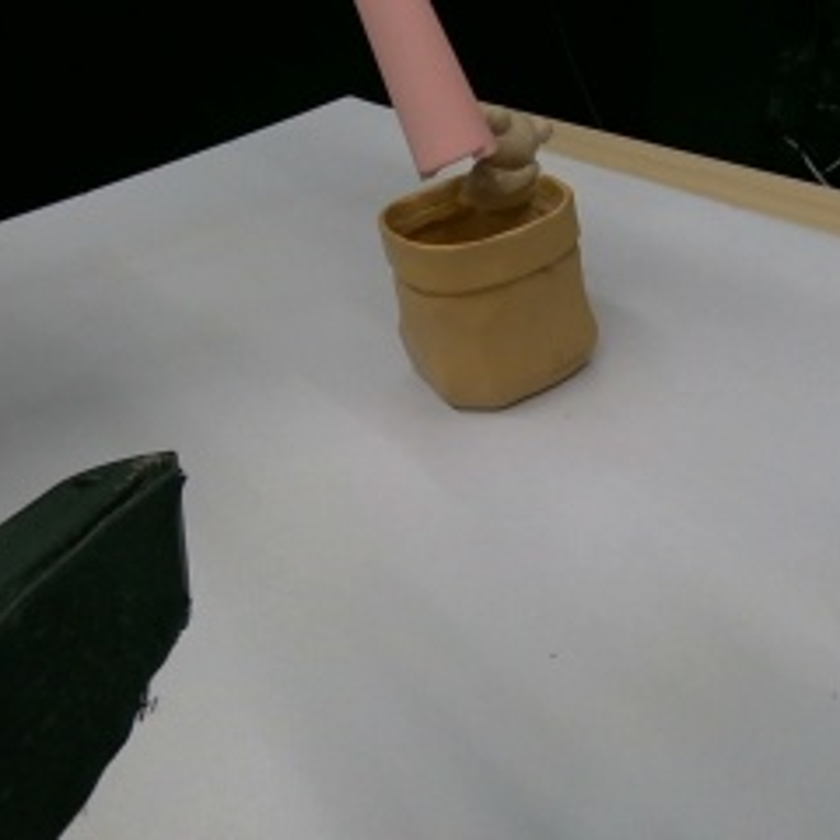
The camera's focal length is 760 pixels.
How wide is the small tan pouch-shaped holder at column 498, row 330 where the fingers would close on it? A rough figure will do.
In reality, the small tan pouch-shaped holder at column 498, row 330 is 7 cm wide.

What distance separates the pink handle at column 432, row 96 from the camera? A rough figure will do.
The range from the camera to the pink handle at column 432, row 96 is 26 cm.

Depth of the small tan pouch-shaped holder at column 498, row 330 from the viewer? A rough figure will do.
The z-distance from the camera to the small tan pouch-shaped holder at column 498, row 330 is 29 cm.

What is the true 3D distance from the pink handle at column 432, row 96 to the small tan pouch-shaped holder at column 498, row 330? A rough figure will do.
The 3D distance between the pink handle at column 432, row 96 and the small tan pouch-shaped holder at column 498, row 330 comes to 9 cm.

